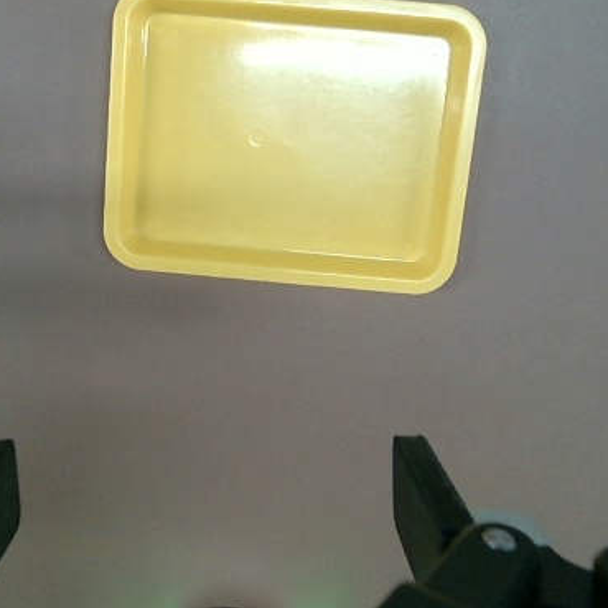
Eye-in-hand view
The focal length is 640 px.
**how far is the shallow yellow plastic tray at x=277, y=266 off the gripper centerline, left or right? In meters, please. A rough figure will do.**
Right 0.04 metres

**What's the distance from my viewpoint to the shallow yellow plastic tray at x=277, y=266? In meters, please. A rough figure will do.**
0.61 metres

